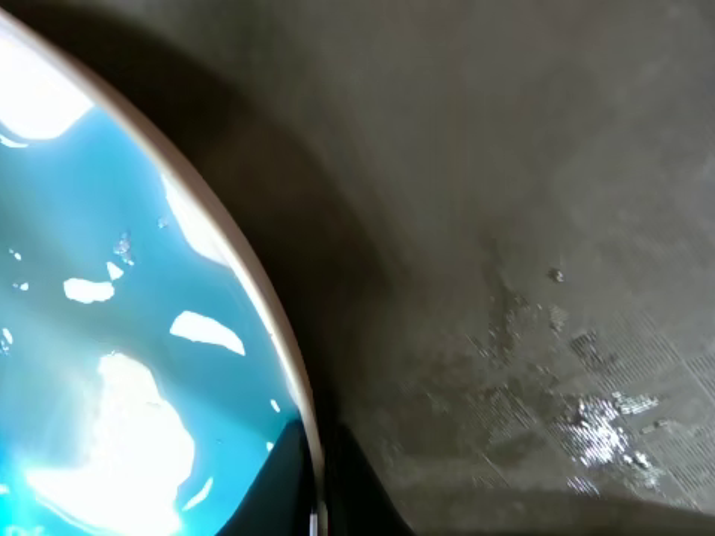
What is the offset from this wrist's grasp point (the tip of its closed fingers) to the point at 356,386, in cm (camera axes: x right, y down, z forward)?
(0.8, -1.2, -0.2)

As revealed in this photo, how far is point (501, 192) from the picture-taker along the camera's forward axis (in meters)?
0.074

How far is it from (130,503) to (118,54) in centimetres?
10.1

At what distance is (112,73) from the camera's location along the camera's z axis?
0.077m

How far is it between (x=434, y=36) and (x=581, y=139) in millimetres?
25

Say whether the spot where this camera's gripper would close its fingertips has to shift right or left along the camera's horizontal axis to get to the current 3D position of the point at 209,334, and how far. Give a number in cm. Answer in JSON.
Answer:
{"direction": "left", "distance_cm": 2.0}

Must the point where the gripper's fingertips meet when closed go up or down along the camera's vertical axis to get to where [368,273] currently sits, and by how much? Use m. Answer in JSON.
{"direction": "up", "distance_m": 0.034}

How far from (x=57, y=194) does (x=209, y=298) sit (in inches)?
1.35

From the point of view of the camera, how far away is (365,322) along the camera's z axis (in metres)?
0.087

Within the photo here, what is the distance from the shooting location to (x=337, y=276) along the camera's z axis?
0.084 meters

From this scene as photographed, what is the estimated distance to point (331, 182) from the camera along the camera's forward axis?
0.256 ft

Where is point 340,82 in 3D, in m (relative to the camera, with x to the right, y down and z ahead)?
(-0.003, -0.028, 0.072)

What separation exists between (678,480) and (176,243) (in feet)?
0.315

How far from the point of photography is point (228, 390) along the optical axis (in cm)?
9.4

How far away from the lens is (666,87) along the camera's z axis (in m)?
0.066

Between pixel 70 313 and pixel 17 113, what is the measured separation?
0.040 m

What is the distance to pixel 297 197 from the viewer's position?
0.080m

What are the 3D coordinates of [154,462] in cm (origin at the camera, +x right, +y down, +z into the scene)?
(-4.6, 4.4, 10.6)

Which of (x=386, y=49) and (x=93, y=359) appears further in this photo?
(x=93, y=359)

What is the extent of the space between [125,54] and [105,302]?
0.047 m

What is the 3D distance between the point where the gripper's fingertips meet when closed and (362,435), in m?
0.010

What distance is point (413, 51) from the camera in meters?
0.069

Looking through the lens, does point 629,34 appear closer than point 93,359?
Yes

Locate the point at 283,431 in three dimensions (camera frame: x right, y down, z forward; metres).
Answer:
(-0.013, 0.030, 0.087)
